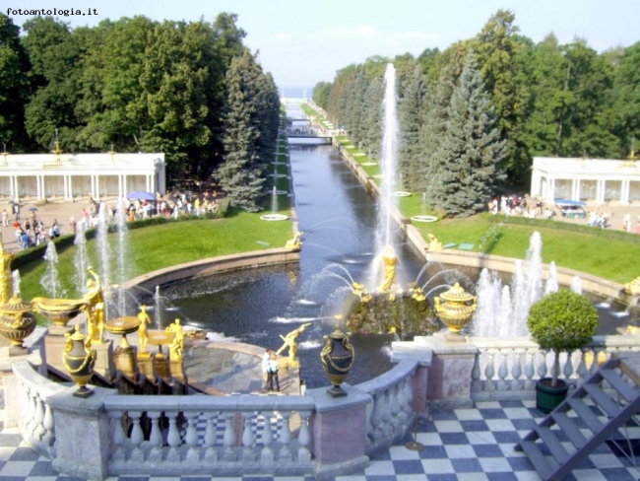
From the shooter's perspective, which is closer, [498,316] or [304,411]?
[304,411]

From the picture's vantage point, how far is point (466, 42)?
5125 centimetres

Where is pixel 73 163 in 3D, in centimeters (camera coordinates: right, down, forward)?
(-1732, -543, 5125)

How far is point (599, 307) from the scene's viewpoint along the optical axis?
30.3 m

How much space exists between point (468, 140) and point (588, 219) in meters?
8.74

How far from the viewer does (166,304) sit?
99.7 ft

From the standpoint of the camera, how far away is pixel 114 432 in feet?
28.9

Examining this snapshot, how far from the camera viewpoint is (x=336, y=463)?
345 inches

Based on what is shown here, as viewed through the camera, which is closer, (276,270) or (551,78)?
(276,270)

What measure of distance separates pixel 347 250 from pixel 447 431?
1172 inches

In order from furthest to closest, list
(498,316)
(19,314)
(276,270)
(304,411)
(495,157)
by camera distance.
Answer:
1. (495,157)
2. (276,270)
3. (498,316)
4. (19,314)
5. (304,411)

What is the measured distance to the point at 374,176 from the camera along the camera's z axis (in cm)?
6650

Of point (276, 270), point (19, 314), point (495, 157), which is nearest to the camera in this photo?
point (19, 314)

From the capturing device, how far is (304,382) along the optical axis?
20.8 m

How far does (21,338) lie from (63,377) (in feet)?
4.48

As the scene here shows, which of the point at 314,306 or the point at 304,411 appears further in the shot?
the point at 314,306

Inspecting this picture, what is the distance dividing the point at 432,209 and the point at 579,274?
15.2 meters

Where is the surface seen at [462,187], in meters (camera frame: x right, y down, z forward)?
(8.81, -3.26, 45.19)

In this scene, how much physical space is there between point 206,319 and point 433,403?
60.5ft

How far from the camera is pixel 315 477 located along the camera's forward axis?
8.70 metres

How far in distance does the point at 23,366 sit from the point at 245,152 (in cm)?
3872

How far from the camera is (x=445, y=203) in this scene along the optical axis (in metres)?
45.6

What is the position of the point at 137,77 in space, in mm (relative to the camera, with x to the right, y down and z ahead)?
(-12584, -11227, 50281)
